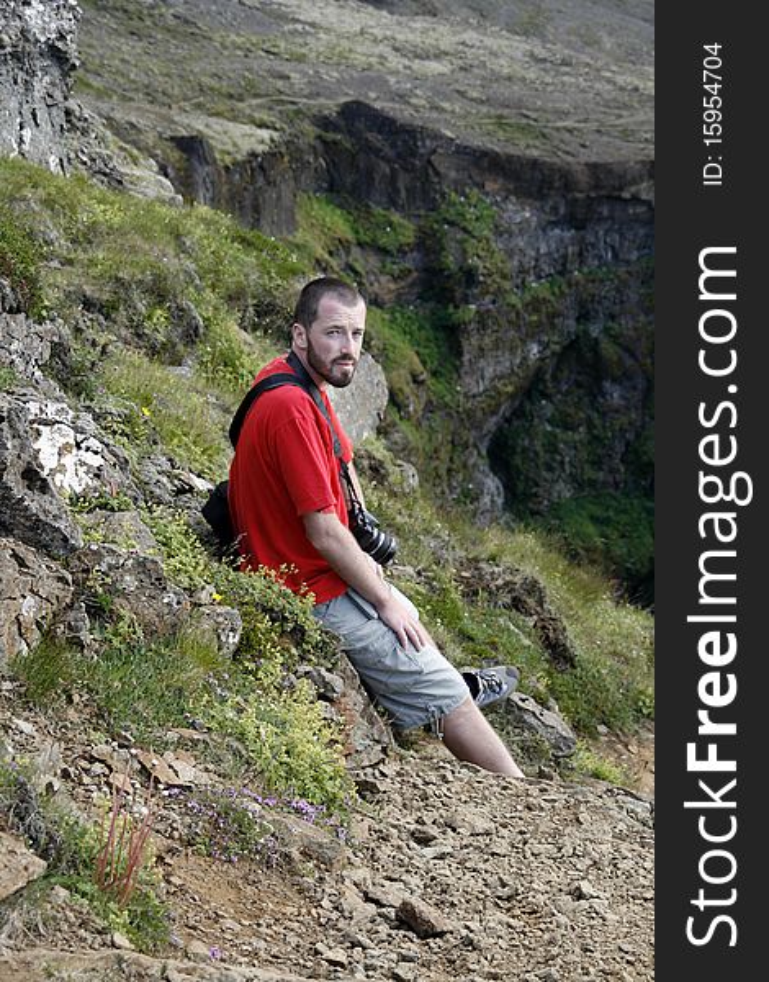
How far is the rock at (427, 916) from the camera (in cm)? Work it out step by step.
Endpoints: (401, 900), (450, 932)
Real size: about 19.1 cm
Size in the image = sqrt((450 - 401)^2 + (932 - 900)^2) = 59 px
Focal length: about 1230 px
Distance = focal length * real size / size in the image = 1230 * 19.1 / 59 = 398.2 cm
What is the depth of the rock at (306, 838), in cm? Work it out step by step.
Endpoints: (267, 821), (345, 854)
Real size: about 29.1 cm
Size in the image = sqrt((345 - 267)^2 + (854 - 821)^2) = 85 px
Distance = focal length * real size / size in the image = 1230 * 29.1 / 85 = 421.1 cm
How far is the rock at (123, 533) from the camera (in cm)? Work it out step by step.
Endpoints: (79, 522), (153, 536)
Real size: about 33.4 cm
Size in the image = sqrt((153 - 79)^2 + (536 - 522)^2) = 75 px
Distance = focal length * real size / size in the image = 1230 * 33.4 / 75 = 547.8 cm
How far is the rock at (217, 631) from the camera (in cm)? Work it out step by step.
Endpoints: (225, 605), (225, 656)
Real size: about 21.4 cm
Size in the image = 656 - 605 = 51 px
Distance = focal length * real size / size in the image = 1230 * 21.4 / 51 = 516.1 cm
